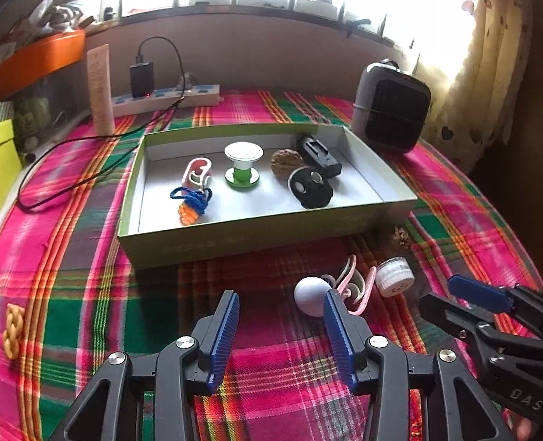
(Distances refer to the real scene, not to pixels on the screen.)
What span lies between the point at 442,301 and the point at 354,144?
0.698ft

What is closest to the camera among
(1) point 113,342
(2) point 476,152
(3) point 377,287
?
(1) point 113,342

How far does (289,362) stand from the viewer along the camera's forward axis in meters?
0.119

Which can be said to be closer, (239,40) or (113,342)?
(113,342)

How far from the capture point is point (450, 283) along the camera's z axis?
144 mm

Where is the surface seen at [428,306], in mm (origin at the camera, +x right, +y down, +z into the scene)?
(96, 52, 116)

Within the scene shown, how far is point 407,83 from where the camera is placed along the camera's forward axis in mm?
256

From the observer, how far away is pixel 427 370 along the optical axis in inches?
2.25

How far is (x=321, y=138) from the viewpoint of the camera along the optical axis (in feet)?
0.952

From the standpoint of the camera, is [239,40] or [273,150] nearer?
[273,150]

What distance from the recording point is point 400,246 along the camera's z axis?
0.167 metres

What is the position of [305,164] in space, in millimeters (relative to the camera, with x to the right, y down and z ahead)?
(38, -64, 265)

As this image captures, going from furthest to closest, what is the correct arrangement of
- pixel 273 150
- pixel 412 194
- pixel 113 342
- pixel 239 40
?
pixel 239 40, pixel 273 150, pixel 412 194, pixel 113 342

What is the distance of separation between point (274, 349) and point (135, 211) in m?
0.145

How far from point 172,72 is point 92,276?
51.5cm

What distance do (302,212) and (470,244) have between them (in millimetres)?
226

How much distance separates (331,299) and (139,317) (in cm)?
11.6

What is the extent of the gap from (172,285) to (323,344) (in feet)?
0.339

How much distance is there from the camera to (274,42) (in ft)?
1.525

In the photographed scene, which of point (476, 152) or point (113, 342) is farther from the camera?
point (476, 152)

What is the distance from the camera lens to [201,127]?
0.234 metres

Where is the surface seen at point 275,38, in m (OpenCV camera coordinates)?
(0.004, -0.445, 0.458)

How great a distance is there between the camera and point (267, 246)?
171 mm
